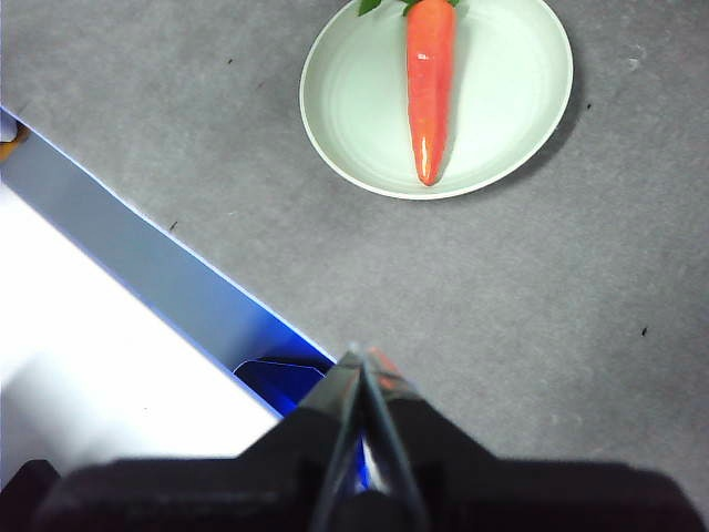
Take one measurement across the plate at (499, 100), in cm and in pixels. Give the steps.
Physical size ~ 19.3 cm
Edges: (299, 100), (567, 100)
Size in the image = 567 - 299 = 268 px
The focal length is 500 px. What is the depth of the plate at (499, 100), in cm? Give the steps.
Distance from the camera = focal length * physical size / size in the image = 500 * 19.3 / 268 = 36.0 cm
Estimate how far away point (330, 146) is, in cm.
38.3
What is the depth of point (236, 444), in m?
0.38
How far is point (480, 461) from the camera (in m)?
0.06
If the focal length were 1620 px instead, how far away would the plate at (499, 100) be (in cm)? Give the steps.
Distance from the camera = focal length * physical size / size in the image = 1620 * 19.3 / 268 = 116.7 cm
